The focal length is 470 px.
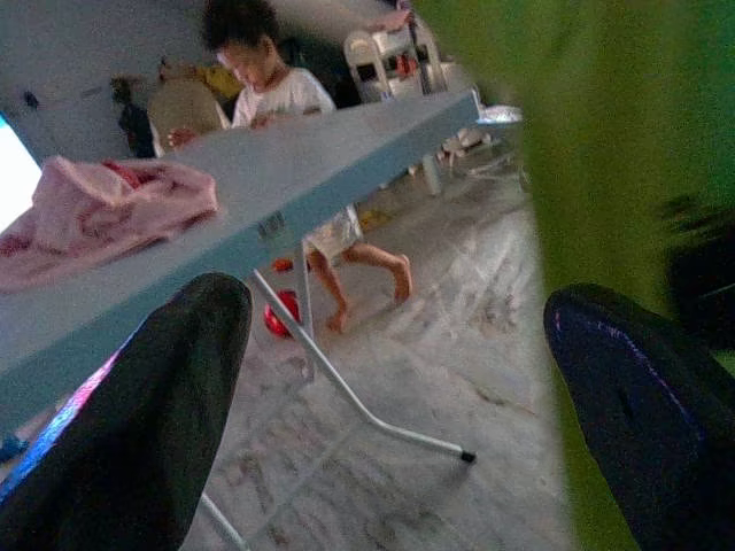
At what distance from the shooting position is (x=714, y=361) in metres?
0.065

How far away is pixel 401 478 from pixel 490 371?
1.129ft

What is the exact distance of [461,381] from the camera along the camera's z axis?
114.0 cm

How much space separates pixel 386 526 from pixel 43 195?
0.791 m

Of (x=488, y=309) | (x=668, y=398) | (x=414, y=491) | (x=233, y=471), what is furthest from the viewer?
(x=488, y=309)

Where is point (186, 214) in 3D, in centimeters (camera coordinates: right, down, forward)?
(-17.8, -5.8, 44.5)

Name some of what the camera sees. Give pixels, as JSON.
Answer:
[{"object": "green fabric", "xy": [620, 148]}, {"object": "person", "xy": [285, 94]}]

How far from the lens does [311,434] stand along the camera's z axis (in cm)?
113.9

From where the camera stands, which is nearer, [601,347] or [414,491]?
[601,347]

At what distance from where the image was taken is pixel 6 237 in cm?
47.8

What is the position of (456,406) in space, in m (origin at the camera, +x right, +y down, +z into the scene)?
(0.194, 0.308, 1.078)

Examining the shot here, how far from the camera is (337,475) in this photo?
101.6 cm

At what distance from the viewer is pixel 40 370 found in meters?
0.307

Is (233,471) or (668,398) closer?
(668,398)

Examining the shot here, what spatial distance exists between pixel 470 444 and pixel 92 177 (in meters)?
0.848

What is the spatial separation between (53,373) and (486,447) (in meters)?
0.847

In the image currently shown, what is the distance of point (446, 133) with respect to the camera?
57.8 centimetres

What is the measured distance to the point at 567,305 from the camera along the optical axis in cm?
9.1
